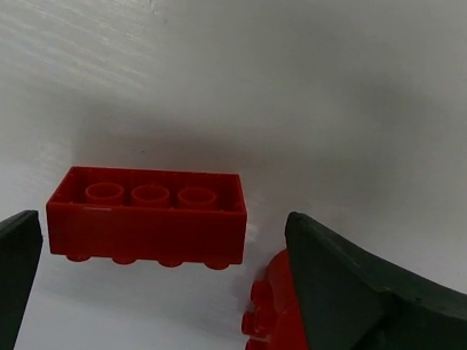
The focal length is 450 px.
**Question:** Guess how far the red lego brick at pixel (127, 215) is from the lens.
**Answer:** Around 0.141 m.

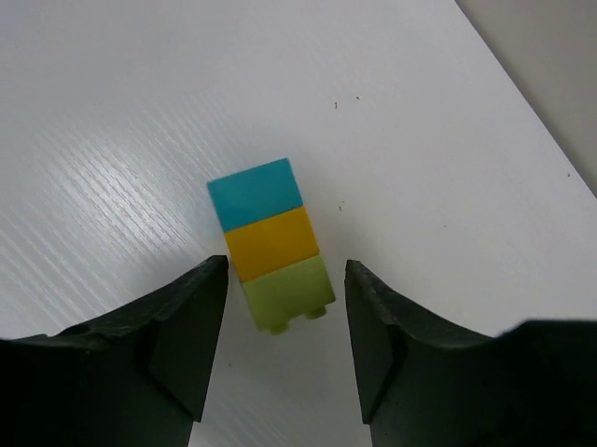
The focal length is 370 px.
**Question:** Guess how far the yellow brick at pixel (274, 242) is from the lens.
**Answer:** Around 0.133 m.

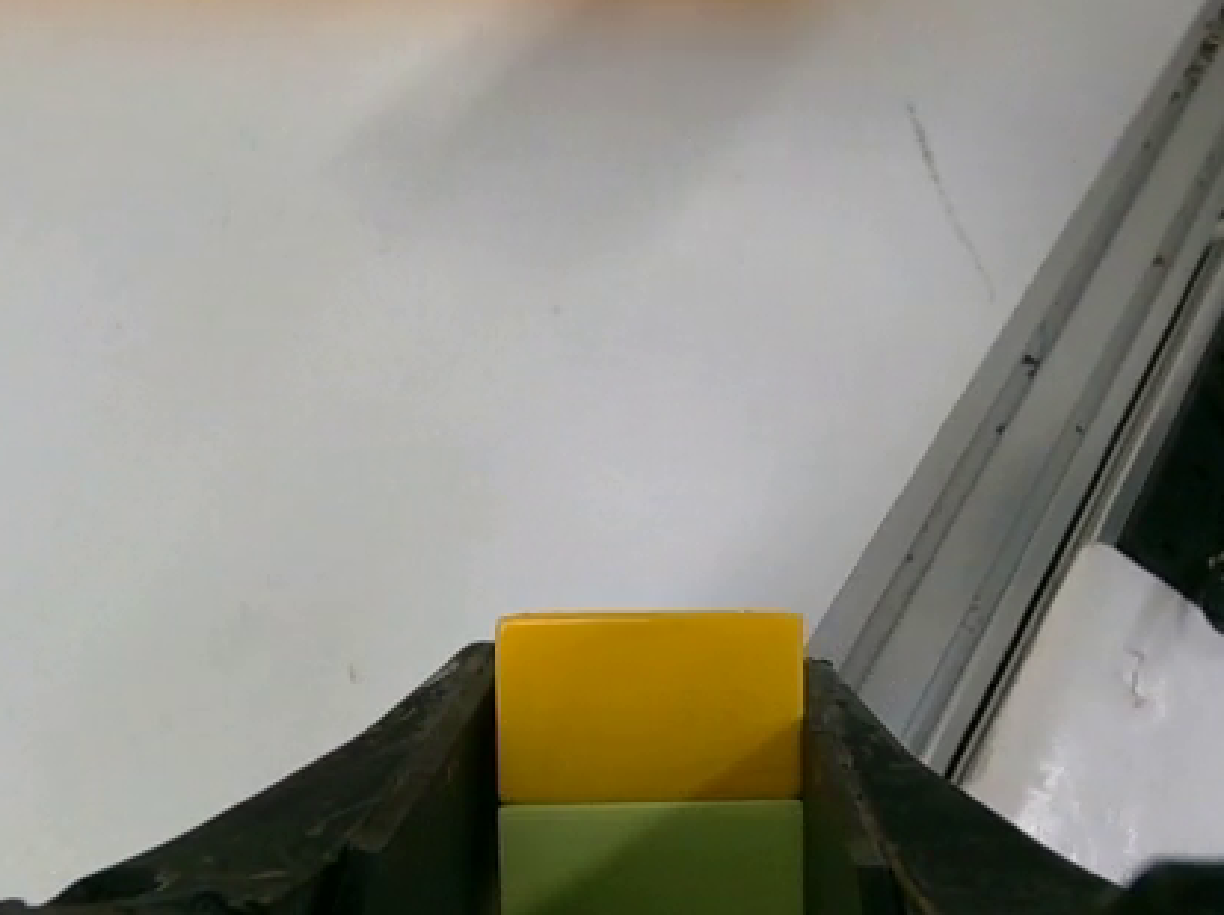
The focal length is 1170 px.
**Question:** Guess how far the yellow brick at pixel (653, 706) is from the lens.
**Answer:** Around 0.120 m.

